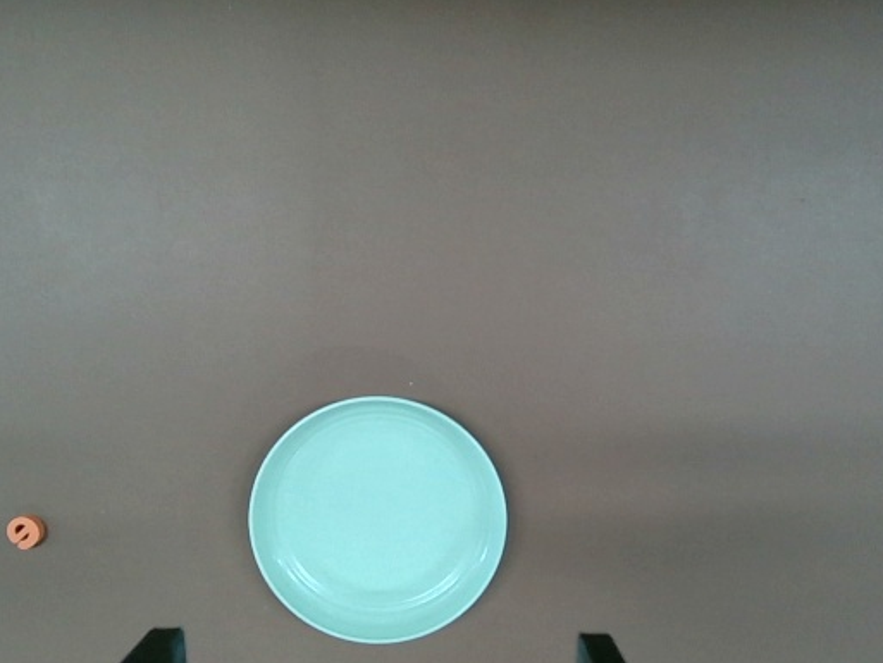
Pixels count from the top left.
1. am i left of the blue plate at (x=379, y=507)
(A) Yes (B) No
B
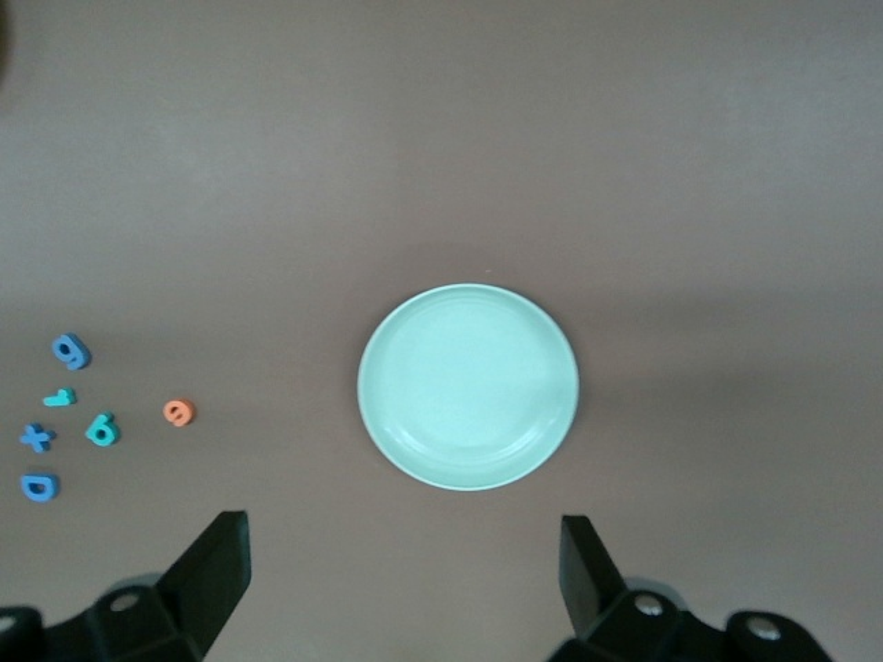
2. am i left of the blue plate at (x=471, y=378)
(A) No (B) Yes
B
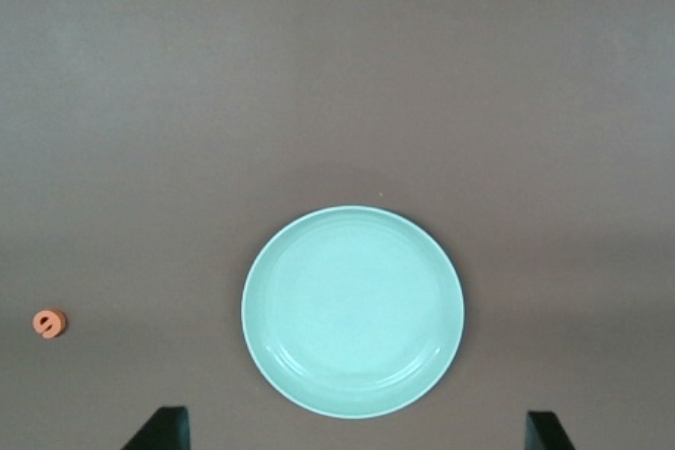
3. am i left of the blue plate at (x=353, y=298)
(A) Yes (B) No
B
